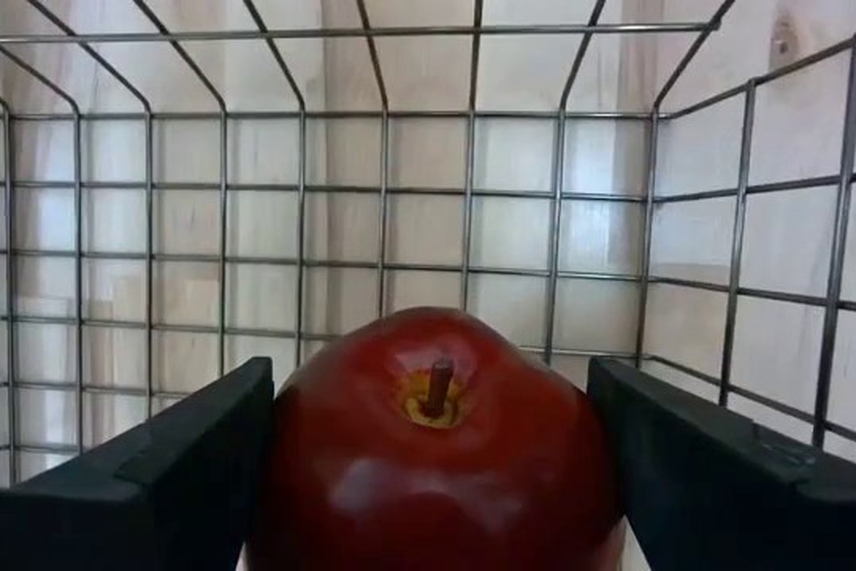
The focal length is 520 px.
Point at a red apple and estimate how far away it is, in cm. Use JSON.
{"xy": [443, 470], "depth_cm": 7.9}
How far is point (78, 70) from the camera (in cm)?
18.4
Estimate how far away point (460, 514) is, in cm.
7.6
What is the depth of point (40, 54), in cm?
18.6
